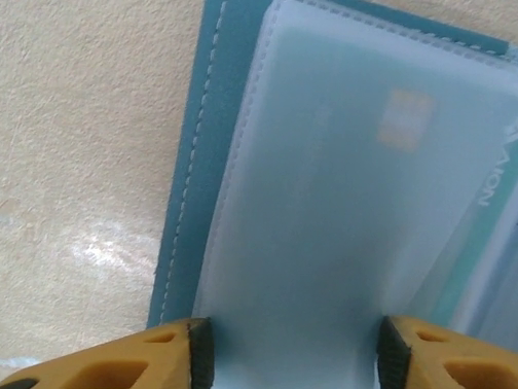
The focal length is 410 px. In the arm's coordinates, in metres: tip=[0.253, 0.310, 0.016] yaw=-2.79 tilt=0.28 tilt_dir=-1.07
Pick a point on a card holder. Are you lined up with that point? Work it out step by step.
Card holder: pixel (201, 150)
Spot straight below the gripper: (296, 335)
Error right in the picture ≈ -0.021 m
Error up in the picture ≈ 0.043 m
Picture right, in the arm's axes = (cos(yaw), sin(yaw)) = (cos(-2.79), sin(-2.79)) = (-0.939, -0.344)
Picture up, in the arm's axes = (-sin(yaw), cos(yaw)) = (0.344, -0.939)
Move = error right × picture right + error up × picture up = -0.021 × (-0.939, -0.344) + 0.043 × (0.344, -0.939) = (0.035, -0.033) m
Target = tip + move = (0.253, 0.310) + (0.035, -0.033) = (0.288, 0.277) m
Length of the move = √(0.035² + (-0.033)²) = 0.048 m
Lined up (within 0.02 m)? 0.048 ≥ 0.02, so no
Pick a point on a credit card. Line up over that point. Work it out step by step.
Credit card: pixel (419, 182)
Spot straight below the gripper: (296, 335)
Error right in the picture ≈ 0.025 m
Error up in the picture ≈ 0.037 m
Picture right, in the arm's axes = (cos(yaw), sin(yaw)) = (cos(-2.79), sin(-2.79)) = (-0.939, -0.344)
Picture up, in the arm's axes = (-sin(yaw), cos(yaw)) = (0.344, -0.939)
Move = error right × picture right + error up × picture up = 0.025 × (-0.939, -0.344) + 0.037 × (0.344, -0.939) = (-0.011, -0.043) m
Target = tip + move = (0.253, 0.310) + (-0.011, -0.043) = (0.242, 0.267) m
Length of the move = √((-0.011)² + (-0.043)²) = 0.044 m
Lined up to begin with (within 0.02 m)? 0.044 ≥ 0.02, so no
